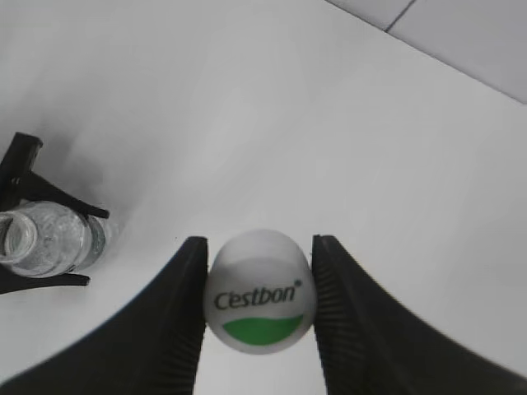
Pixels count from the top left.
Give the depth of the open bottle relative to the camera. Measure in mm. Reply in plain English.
Roughly 295 millimetres from the viewpoint.
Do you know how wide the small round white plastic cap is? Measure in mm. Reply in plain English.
About 29 millimetres.
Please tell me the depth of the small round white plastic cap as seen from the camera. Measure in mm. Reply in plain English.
That's 104 millimetres.
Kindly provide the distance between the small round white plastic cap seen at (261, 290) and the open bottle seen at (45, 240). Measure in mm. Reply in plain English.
Looks like 249 millimetres.
